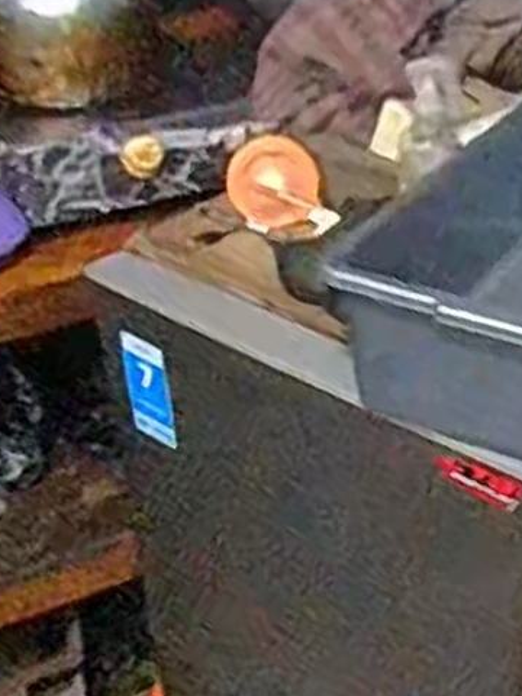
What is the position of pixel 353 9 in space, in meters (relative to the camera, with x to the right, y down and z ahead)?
(0.081, -0.290, 0.974)

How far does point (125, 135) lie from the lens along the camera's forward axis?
1.477 m

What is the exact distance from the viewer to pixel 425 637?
157.0cm

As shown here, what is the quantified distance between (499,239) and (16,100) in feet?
2.521

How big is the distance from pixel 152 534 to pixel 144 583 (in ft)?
0.245

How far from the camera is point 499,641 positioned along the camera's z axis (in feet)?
4.858

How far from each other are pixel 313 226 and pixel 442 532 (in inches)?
26.23

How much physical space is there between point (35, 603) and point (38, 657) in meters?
0.079

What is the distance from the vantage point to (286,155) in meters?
1.059

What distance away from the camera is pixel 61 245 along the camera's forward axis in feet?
4.660

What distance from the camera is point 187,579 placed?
64.59 inches

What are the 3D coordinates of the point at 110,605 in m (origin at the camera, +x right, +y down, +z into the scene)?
(-0.219, 0.379, 1.628)

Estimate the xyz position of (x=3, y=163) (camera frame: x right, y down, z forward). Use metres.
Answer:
(-0.305, -0.219, 1.379)

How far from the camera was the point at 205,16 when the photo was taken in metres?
1.615

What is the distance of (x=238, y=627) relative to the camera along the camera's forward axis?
5.455ft

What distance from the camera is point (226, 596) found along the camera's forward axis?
64.72 inches
